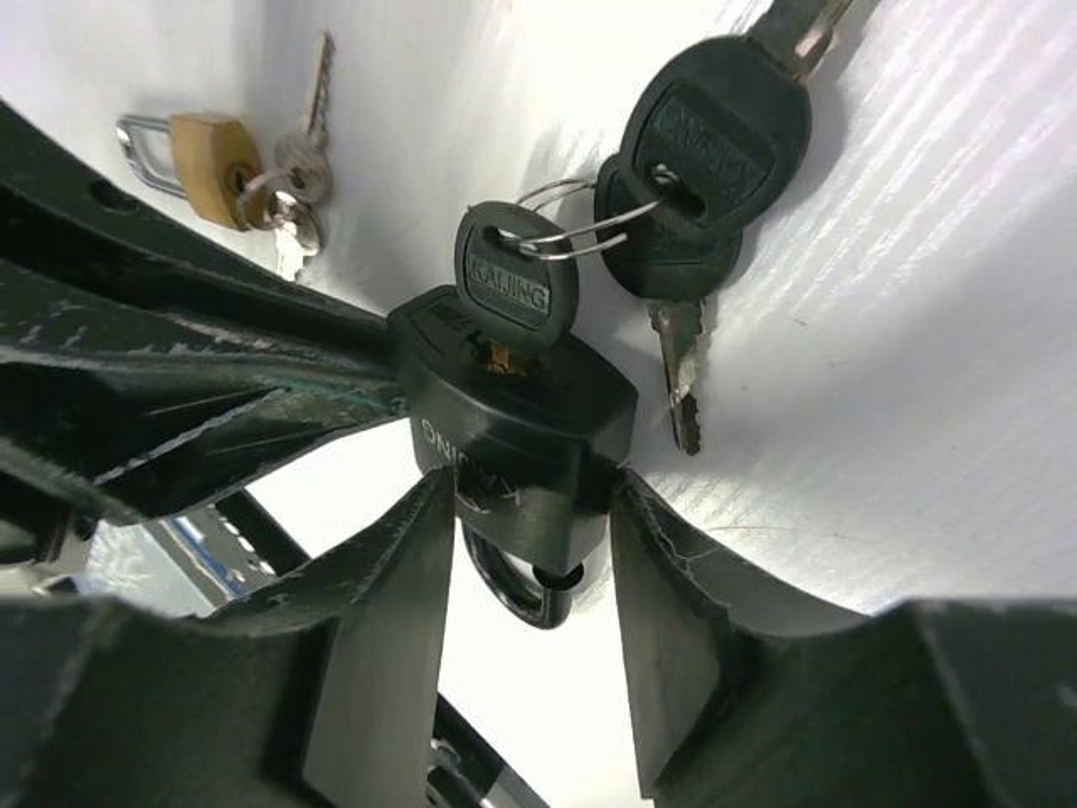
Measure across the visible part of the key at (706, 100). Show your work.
True span ≈ 2.6 cm
Edges: (649, 83), (810, 132)
Span in pixels = √((810 - 649)² + (132 - 83)²) = 168 px
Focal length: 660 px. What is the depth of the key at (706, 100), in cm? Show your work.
Distance = focal length · true span / span in pixels = 660 · 2.6 / 168 = 10.2 cm
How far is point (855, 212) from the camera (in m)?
0.102
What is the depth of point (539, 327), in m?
0.123
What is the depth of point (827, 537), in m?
0.132
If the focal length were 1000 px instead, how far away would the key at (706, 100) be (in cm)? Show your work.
Distance = focal length · true span / span in pixels = 1000 · 2.6 / 168 = 15.5 cm
